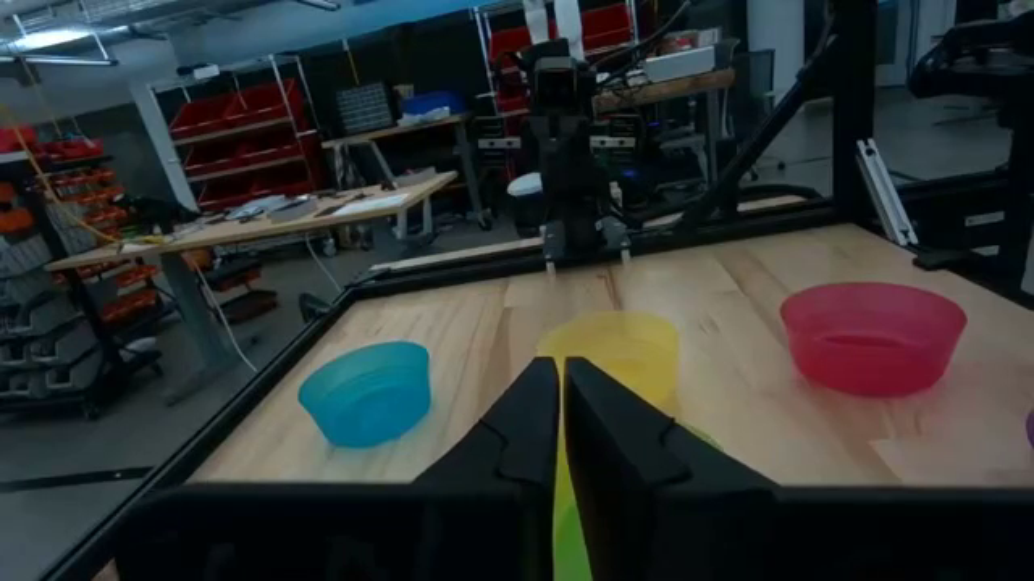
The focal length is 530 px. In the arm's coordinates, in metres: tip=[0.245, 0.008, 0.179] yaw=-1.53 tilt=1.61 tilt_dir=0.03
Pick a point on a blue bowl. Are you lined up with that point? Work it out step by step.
Blue bowl: at (364, 396)
Going straight down, the gripper lands: below the picture
Offset right in the picture ~ -0.182 m
Offset up in the picture ~ 0.324 m
Picture right, in the arm's axes = (cos(yaw), sin(yaw)) = (cos(-1.53), sin(-1.53)) = (0.041, -0.999)
Picture up, in the arm's axes = (-sin(yaw), cos(yaw)) = (0.999, 0.041)
Move = offset right * picture right + offset up * picture up = -0.182 * (0.041, -0.999) + 0.324 * (0.999, 0.041) = (0.316, 0.195) m
Target = tip + move = (0.245, 0.008) + (0.316, 0.195) = (0.561, 0.203) m
Length of the move = sqrt(0.316**2 + 0.195**2) = 0.371 m
Lined up (within 0.02 m)? 0.371 >= 0.02, so no
